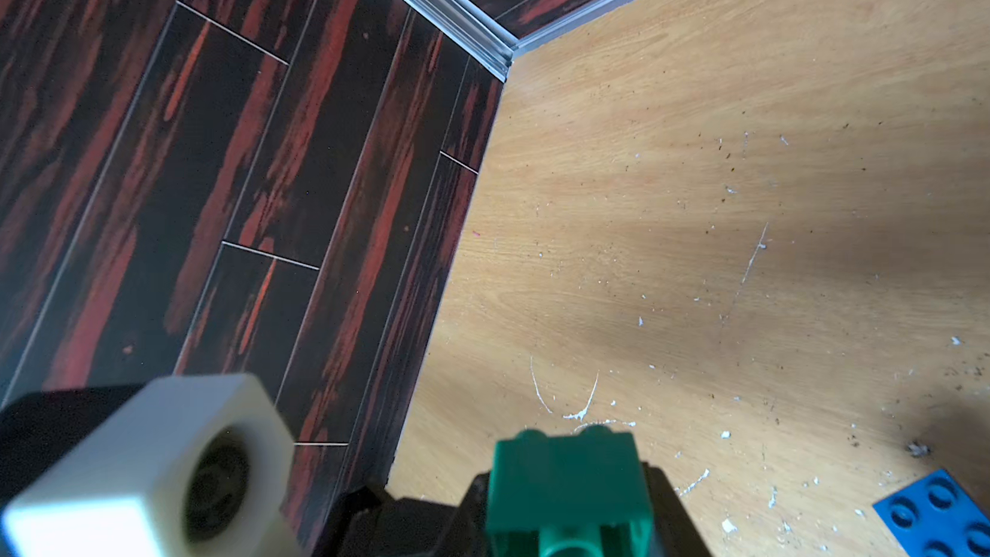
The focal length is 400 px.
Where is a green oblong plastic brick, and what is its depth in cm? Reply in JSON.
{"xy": [569, 505], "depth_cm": 7.6}
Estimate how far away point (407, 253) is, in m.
0.625
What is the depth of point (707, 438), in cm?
28.6
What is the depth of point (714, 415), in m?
0.287
